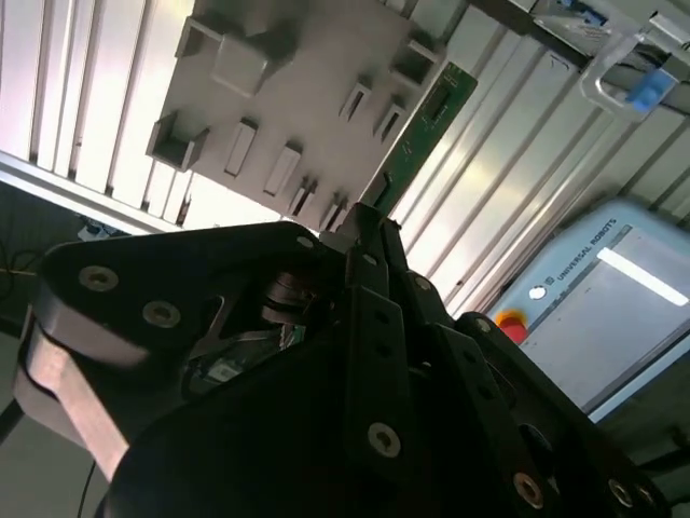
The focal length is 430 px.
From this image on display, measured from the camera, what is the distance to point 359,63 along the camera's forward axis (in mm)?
371

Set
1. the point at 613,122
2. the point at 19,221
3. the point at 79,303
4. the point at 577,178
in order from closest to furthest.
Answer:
the point at 79,303, the point at 613,122, the point at 577,178, the point at 19,221

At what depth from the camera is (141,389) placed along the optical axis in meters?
0.07

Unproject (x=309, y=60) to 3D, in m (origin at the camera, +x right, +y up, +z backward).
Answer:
(-0.029, 0.170, -0.372)

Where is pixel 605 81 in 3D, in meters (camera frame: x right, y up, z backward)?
(0.160, 0.106, -0.258)

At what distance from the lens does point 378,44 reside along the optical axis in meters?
0.36

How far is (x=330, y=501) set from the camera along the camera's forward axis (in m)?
0.06

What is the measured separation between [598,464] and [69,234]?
1.67 meters

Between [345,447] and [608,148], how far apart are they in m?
0.45

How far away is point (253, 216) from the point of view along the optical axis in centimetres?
46.4

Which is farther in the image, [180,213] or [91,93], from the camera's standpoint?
[180,213]

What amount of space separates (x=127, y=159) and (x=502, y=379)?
439 mm

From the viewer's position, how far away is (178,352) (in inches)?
2.81

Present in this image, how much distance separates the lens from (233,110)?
39.7 centimetres

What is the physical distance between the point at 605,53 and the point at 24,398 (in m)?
0.30

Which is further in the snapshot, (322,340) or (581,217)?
(581,217)

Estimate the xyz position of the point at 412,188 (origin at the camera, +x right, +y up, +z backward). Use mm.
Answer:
(71, 69, -438)

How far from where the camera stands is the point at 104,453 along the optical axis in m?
0.07

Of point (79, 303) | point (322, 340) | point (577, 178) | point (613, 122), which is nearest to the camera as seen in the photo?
point (79, 303)

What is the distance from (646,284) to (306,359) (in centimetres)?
49.7

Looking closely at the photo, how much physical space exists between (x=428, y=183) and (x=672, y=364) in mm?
371

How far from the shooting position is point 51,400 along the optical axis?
0.08 metres

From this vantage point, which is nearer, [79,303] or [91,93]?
[79,303]
